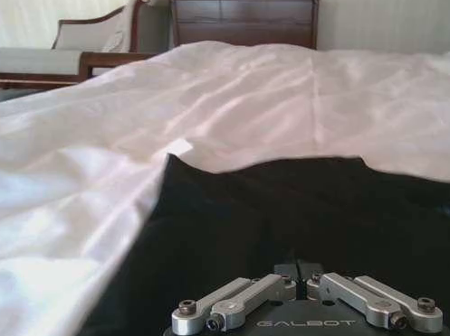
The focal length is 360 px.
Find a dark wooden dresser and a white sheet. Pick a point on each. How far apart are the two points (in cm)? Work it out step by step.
Dark wooden dresser: pixel (231, 16), depth ~ 265.8 cm
White sheet: pixel (76, 154), depth ~ 38.4 cm
Offset in the image plane ~ 124.7 cm
Depth offset = 265.8 - 38.4 = 227.4 cm
Total distance = sqrt(offset in the image plane**2 + depth offset**2) = sqrt(124.7**2 + 227.4**2) = 259.3 cm
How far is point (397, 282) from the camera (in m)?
0.22
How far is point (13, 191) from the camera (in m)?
0.31
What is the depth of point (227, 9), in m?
2.64
